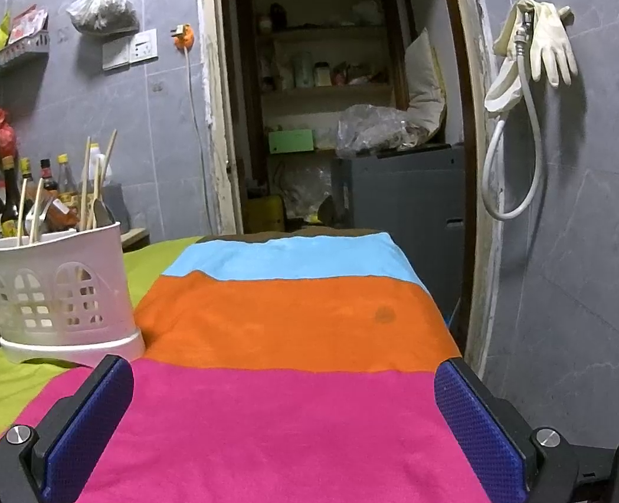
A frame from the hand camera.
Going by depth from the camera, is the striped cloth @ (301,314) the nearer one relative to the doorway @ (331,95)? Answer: Yes.
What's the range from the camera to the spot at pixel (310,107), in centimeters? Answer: 207.8 cm.
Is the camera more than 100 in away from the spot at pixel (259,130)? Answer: No.
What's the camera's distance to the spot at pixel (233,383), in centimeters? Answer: 27.3 cm.
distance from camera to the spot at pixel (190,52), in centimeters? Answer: 80.6 cm.
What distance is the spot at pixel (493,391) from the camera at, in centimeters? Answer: 104.1 cm.
